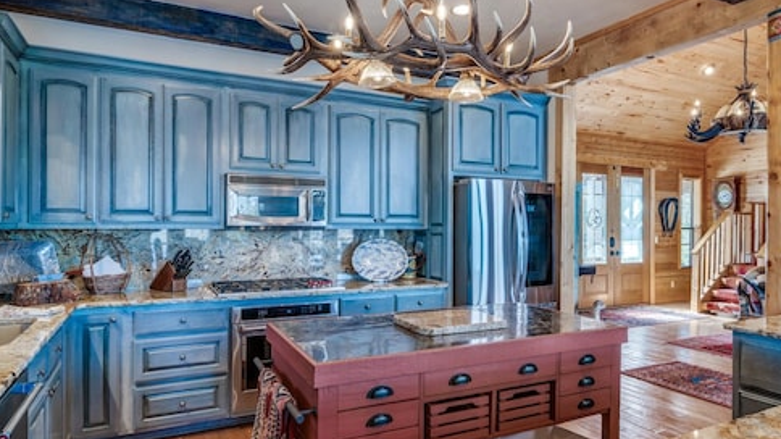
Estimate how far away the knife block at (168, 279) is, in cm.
351.8
